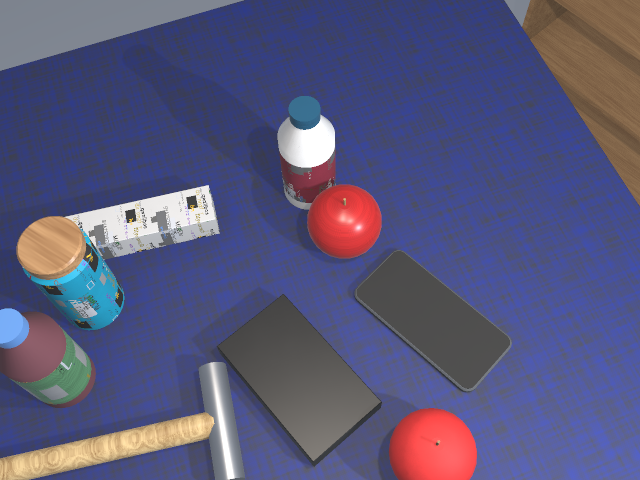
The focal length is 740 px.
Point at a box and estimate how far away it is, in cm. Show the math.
Pixel: (299, 379)
Opposite edges: (248, 321), (348, 435)
Apparent size = √((348 − 248)² + (435 − 321)²) = 152 px
True size ≈ 14.7 cm
Depth = focal length × true size / apparent size = 740 × 14.7 / 152 = 71.6 cm
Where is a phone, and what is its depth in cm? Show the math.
Pixel: (433, 320)
Opposite edges: (375, 269), (491, 369)
Apparent size = √((491 − 375)² + (369 − 269)²) = 153 px
True size ≈ 15.3 cm
Depth = focal length × true size / apparent size = 740 × 15.3 / 153 = 74.0 cm
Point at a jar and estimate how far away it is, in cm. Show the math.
Pixel: (70, 272)
Opposite edges: (46, 296), (96, 249)
Apparent size = √((96 − 46)² + (296 − 249)²) = 69 px
True size ≈ 6.2 cm
Depth = focal length × true size / apparent size = 740 × 6.2 / 69 = 66.5 cm
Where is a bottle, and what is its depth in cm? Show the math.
Pixel: (44, 358)
Opposite edges: (20, 385), (61, 328)
Apparent size = √((61 − 20)² + (385 − 328)²) = 70 px
True size ≈ 5.9 cm
Depth = focal length × true size / apparent size = 740 × 5.9 / 70 = 62.4 cm
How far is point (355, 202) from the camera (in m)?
0.73
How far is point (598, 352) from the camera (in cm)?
72.9
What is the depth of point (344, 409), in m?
0.69
